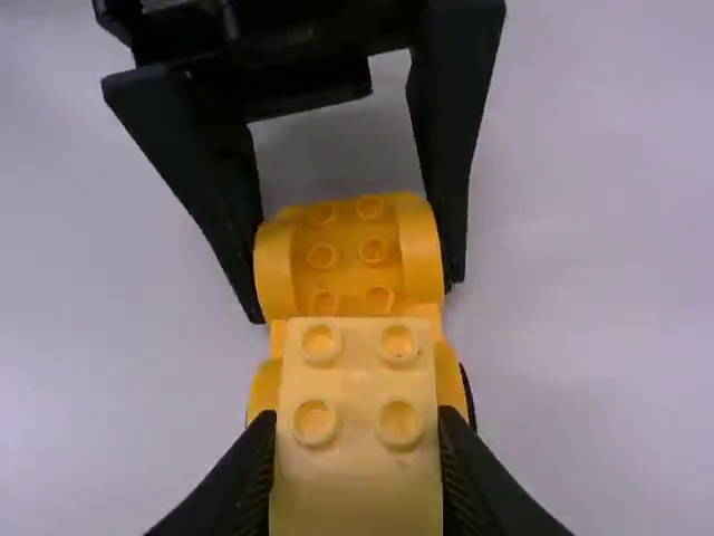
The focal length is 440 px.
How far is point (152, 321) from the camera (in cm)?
16.1
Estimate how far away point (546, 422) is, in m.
0.136
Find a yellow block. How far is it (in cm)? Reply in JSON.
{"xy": [358, 474], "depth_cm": 8.2}
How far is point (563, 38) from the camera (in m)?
0.213
